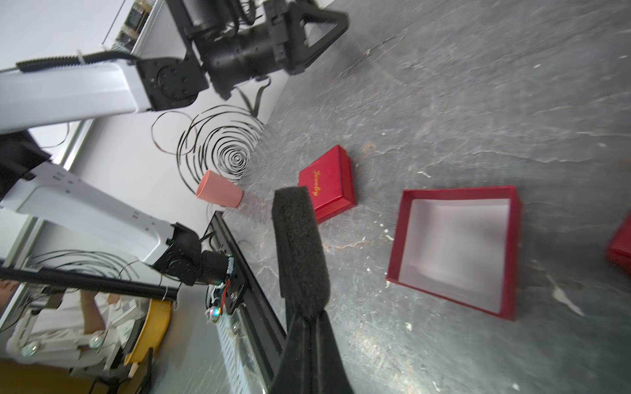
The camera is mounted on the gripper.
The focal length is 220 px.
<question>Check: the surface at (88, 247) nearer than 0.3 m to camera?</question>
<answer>No</answer>
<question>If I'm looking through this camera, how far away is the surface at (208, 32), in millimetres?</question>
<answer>286 mm</answer>
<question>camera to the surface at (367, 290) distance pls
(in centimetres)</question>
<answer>23.7 cm</answer>
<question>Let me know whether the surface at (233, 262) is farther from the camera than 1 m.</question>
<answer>No</answer>
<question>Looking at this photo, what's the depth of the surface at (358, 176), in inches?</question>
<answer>12.2 in</answer>
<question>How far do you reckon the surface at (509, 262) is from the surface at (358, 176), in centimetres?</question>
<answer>18.9 cm</answer>
